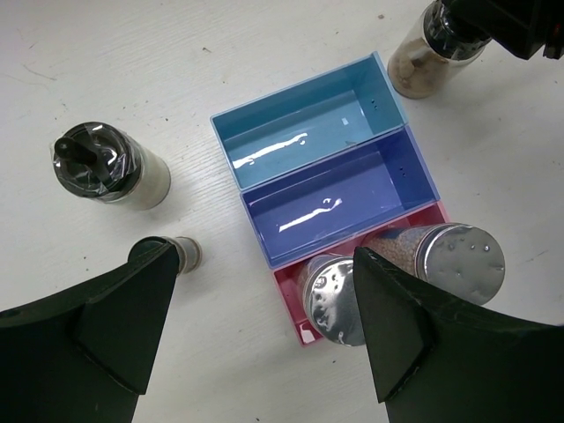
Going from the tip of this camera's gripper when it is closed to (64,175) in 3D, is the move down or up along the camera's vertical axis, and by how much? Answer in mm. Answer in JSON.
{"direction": "up", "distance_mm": 47}

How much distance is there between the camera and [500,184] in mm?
390

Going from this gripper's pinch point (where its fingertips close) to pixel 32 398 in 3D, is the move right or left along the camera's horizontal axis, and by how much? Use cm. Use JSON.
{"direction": "left", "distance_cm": 4.2}

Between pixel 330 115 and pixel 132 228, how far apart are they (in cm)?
25.1

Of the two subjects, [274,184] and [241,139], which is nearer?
[274,184]

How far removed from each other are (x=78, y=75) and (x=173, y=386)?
36.0 cm

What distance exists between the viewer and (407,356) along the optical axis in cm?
8.7

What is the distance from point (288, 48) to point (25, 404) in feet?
1.324

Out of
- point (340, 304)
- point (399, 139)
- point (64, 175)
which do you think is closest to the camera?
point (340, 304)

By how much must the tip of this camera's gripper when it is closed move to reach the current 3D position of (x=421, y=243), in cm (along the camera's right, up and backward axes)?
(10.7, -0.3, -9.1)

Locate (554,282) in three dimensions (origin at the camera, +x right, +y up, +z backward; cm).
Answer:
(31.5, -7.6, -38.5)

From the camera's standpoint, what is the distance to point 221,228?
1.248 feet

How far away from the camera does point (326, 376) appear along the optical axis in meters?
0.374

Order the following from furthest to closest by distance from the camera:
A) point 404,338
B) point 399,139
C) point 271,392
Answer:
point 271,392 > point 399,139 > point 404,338

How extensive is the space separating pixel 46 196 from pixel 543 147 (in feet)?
1.851

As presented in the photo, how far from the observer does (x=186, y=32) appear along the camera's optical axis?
0.392 metres

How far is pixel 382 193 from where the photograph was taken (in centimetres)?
38.3

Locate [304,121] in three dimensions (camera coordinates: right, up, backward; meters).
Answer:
(0.032, 0.104, -0.385)

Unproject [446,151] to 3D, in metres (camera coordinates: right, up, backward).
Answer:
(0.195, 0.072, -0.391)

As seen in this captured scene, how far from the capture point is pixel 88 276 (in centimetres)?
37.4

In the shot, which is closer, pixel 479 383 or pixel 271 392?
pixel 479 383

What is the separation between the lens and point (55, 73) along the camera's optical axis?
385 millimetres

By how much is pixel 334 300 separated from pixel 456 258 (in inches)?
3.40

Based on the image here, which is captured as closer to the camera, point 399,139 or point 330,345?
point 399,139

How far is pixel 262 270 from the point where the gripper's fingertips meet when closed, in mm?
234

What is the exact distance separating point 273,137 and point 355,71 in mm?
108

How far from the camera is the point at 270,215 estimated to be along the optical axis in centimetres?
37.8
